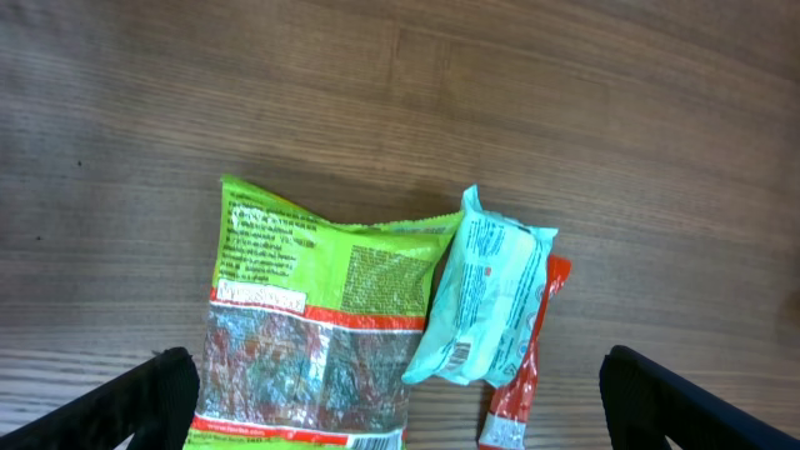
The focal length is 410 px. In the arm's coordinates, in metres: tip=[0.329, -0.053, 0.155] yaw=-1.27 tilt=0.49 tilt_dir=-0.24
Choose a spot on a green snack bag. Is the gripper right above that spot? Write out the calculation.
Green snack bag: at (320, 286)
Going straight down, the gripper lands at: (334, 276)
Gap right in the picture ≈ -0.007 m
Gap up in the picture ≈ -0.006 m
Picture right, in the arm's axes = (cos(yaw), sin(yaw)) = (cos(-1.27), sin(-1.27)) = (0.296, -0.955)
Picture up, in the arm's axes = (-sin(yaw), cos(yaw)) = (0.955, 0.296)
Move = gap right × picture right + gap up × picture up = -0.007 × (0.296, -0.955) + (-0.006) × (0.955, 0.296) = (-0.008, 0.005) m
New position = tip + move = (0.329, -0.053) + (-0.008, 0.005) = (0.321, -0.048) m
Distance to move = √((-0.008)² + 0.005²) = 0.009 m
Lined up (within 0.02 m)? 0.009 < 0.02, so yes
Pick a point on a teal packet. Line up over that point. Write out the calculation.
Teal packet: at (476, 338)
Going straight down, the gripper lands at: (334, 276)
Gap right in the picture ≈ 0.086 m
Gap up in the picture ≈ -0.040 m
Picture right, in the arm's axes = (cos(yaw), sin(yaw)) = (cos(-1.27), sin(-1.27)) = (0.296, -0.955)
Picture up, in the arm's axes = (-sin(yaw), cos(yaw)) = (0.955, 0.296)
Move = gap right × picture right + gap up × picture up = 0.086 × (0.296, -0.955) + (-0.040) × (0.955, 0.296) = (-0.013, -0.094) m
New position = tip + move = (0.329, -0.053) + (-0.013, -0.094) = (0.316, -0.147) m
Distance to move = √((-0.013)² + (-0.094)²) = 0.095 m
Already lined up (within 0.02 m)? 0.095 ≥ 0.02, so no
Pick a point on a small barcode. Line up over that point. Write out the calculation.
Small barcode: at (459, 355)
Going straight down, the gripper lands at: (334, 276)
Gap right in the picture ≈ 0.074 m
Gap up in the picture ≈ -0.050 m
Picture right, in the arm's axes = (cos(yaw), sin(yaw)) = (cos(-1.27), sin(-1.27)) = (0.296, -0.955)
Picture up, in the arm's axes = (-sin(yaw), cos(yaw)) = (0.955, 0.296)
Move = gap right × picture right + gap up × picture up = 0.074 × (0.296, -0.955) + (-0.050) × (0.955, 0.296) = (-0.026, -0.085) m
New position = tip + move = (0.329, -0.053) + (-0.026, -0.085) = (0.303, -0.138) m
Distance to move = √((-0.026)² + (-0.085)²) = 0.089 m
Already lined up (within 0.02 m)? 0.089 ≥ 0.02, so no
